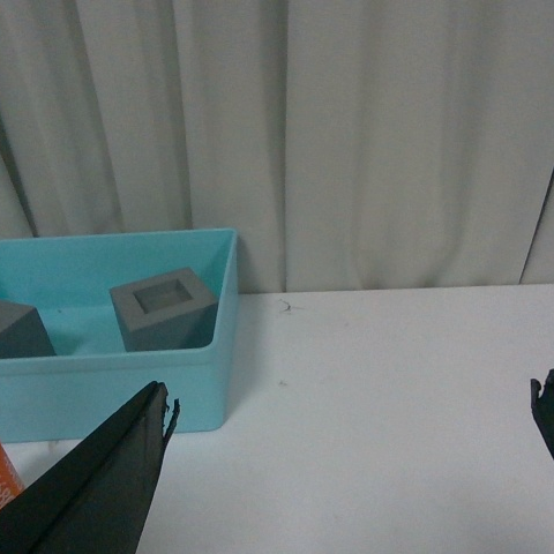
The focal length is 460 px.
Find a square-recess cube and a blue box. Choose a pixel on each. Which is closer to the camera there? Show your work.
Square-recess cube: pixel (166, 312), depth ≈ 44.5 cm
Blue box: pixel (28, 398), depth ≈ 38.9 cm
Depths: 38.9 < 44.5
Closer: blue box
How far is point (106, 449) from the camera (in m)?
0.077
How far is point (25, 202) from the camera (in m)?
0.566
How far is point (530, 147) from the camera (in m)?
0.517
